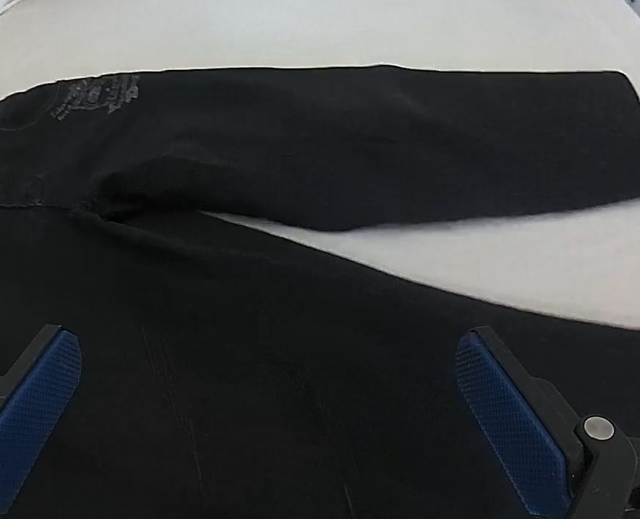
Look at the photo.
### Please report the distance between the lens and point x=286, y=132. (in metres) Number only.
0.383

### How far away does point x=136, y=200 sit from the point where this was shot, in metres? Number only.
0.351

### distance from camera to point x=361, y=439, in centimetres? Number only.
22.4

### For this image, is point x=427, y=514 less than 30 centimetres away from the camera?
yes

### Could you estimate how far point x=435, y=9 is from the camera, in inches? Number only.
21.4

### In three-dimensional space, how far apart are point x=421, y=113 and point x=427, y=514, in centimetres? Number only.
31.9

